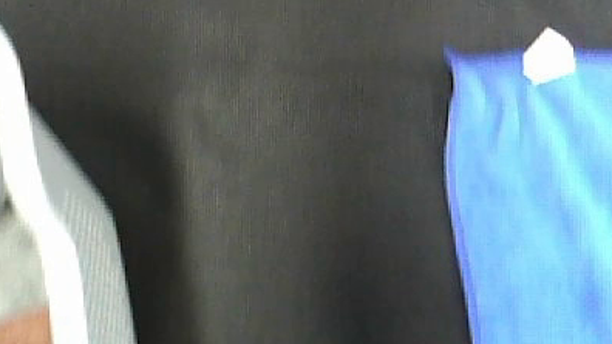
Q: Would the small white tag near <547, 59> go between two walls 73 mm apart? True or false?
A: true
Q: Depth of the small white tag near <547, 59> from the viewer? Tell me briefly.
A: Around 444 mm.
